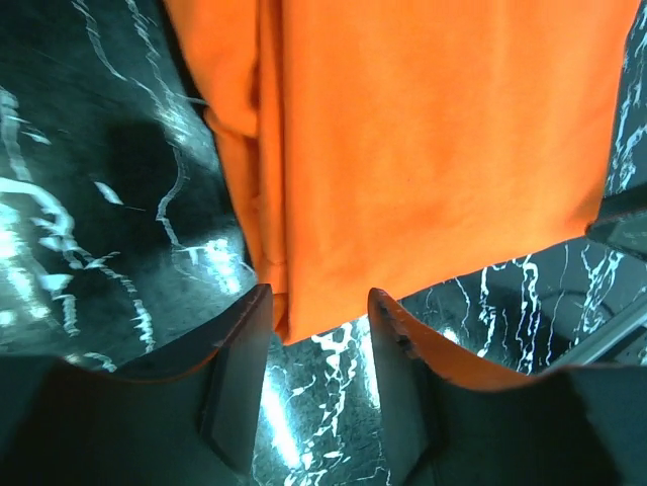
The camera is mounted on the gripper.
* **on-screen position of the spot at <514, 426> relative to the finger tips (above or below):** below
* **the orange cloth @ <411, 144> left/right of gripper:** right
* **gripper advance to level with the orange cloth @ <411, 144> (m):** 0.062
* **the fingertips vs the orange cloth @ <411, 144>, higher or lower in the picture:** lower
